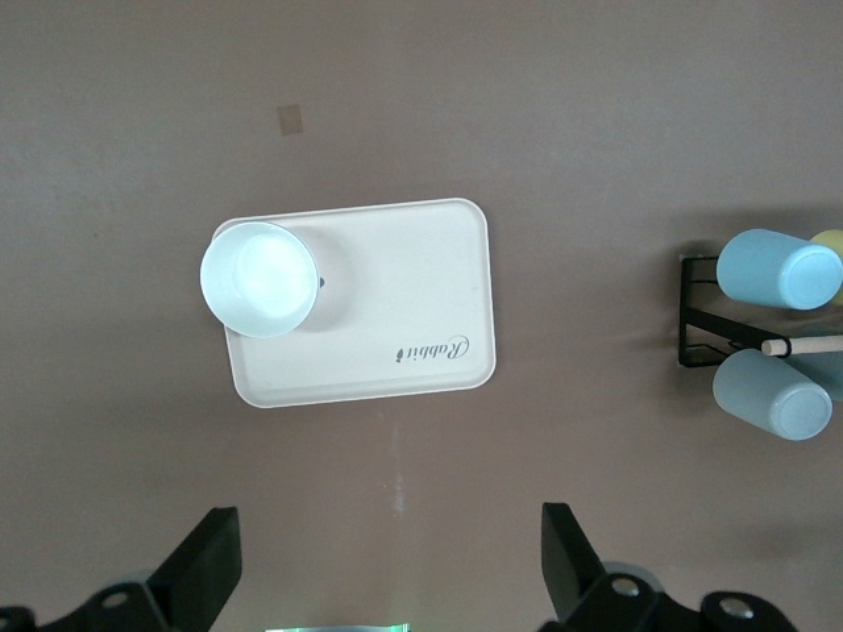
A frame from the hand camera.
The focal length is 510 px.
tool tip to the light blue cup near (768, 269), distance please About 44.7cm.
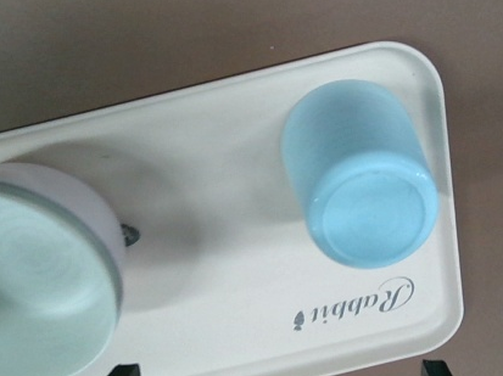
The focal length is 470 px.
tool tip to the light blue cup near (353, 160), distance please About 8.4cm.
